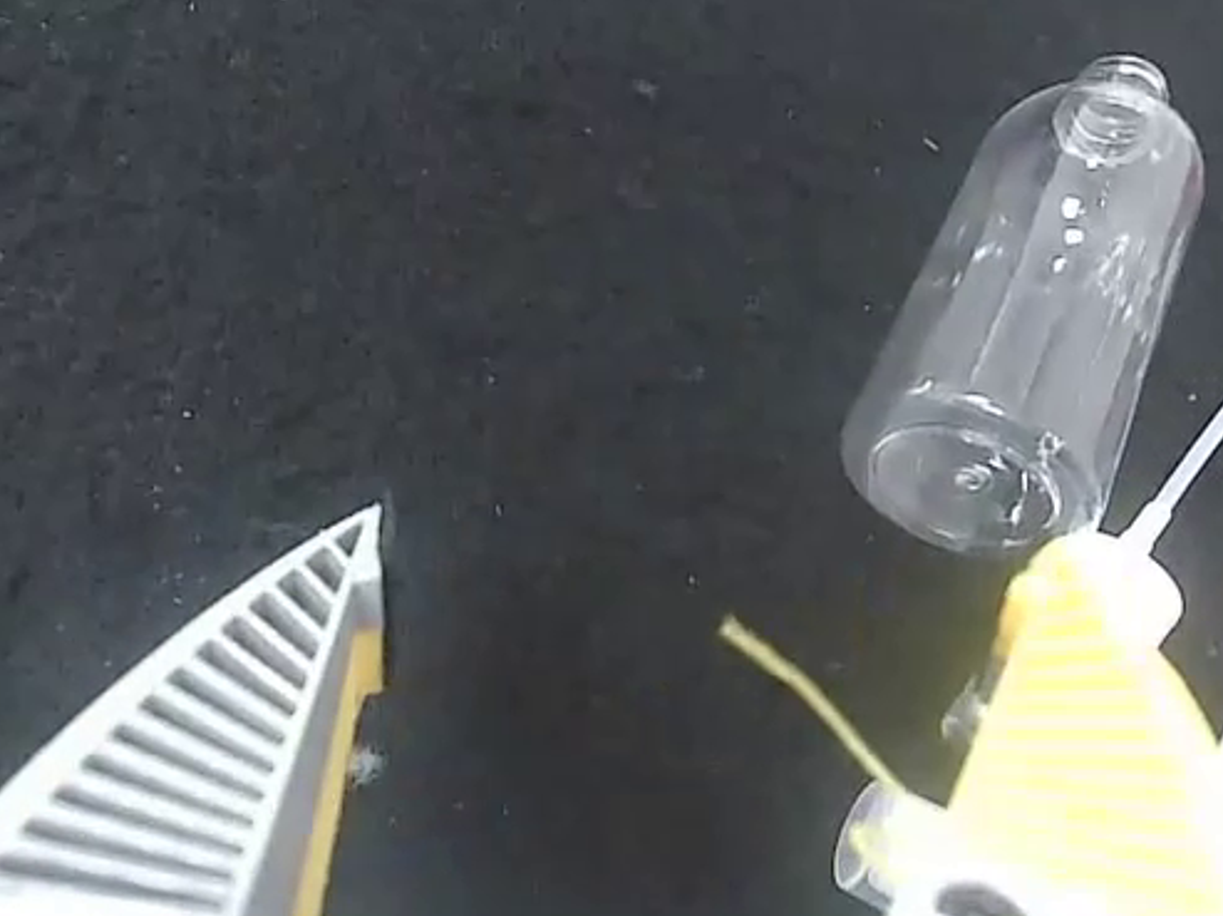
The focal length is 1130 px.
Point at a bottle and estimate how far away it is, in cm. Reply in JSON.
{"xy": [988, 420], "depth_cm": 17.3}
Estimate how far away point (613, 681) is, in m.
0.18
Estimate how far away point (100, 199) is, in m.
0.21
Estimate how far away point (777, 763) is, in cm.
17.8
